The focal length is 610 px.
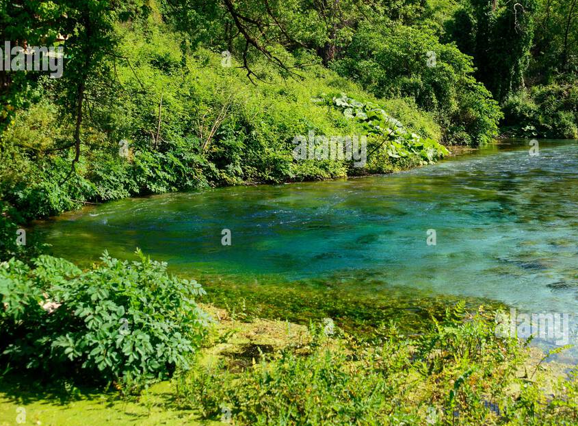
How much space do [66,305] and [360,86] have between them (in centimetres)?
2287

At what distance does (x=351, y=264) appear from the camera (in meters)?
10.3

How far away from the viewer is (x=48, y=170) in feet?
46.1

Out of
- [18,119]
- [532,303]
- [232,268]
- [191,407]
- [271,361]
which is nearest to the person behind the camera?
[191,407]

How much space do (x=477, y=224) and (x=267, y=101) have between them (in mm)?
9740

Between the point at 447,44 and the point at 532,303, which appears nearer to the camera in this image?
the point at 532,303

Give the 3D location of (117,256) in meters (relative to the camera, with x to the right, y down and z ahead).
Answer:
(-2.89, 0.72, 10.52)

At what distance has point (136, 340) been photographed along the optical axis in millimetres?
5438

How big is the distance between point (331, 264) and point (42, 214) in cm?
694

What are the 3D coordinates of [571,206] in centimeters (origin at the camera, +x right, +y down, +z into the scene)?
(723, -16, 1509)

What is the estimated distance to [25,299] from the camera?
5785mm

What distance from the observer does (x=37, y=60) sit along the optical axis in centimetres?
939

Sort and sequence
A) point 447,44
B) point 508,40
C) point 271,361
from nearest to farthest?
point 271,361 < point 447,44 < point 508,40

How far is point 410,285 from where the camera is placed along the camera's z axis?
357 inches

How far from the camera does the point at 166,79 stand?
1877cm

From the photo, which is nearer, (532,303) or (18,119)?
(532,303)

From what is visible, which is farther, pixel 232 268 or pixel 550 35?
pixel 550 35

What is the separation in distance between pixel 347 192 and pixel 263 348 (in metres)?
11.3

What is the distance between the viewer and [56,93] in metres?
13.3

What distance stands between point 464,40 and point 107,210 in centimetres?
2887

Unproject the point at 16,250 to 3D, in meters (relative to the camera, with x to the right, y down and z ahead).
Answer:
(-3.35, 0.45, 7.78)

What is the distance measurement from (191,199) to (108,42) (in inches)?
285

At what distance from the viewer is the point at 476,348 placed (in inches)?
239
